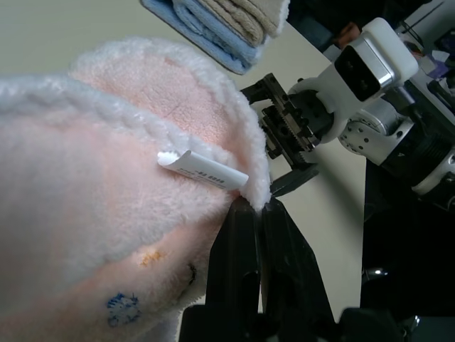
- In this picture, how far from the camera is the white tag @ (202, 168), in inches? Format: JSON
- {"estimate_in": 6.1}
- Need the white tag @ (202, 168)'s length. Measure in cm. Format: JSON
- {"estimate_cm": 5.1}
